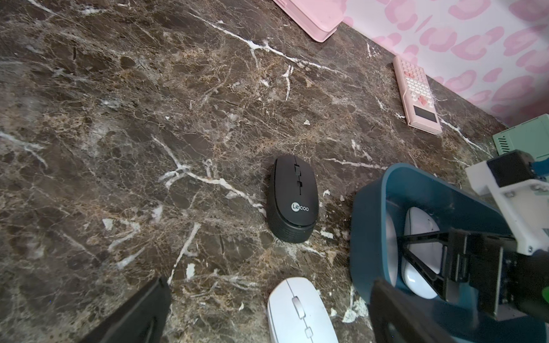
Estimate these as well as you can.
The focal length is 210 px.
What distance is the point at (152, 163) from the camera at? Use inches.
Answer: ~8.4 in
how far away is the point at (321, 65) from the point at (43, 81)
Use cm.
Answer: ~36.6 cm
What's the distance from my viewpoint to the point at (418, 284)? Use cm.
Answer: ~25.3 cm
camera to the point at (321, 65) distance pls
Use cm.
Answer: ~37.1 cm
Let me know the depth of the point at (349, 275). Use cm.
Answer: ~25.4 cm
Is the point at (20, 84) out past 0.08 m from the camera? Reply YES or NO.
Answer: YES
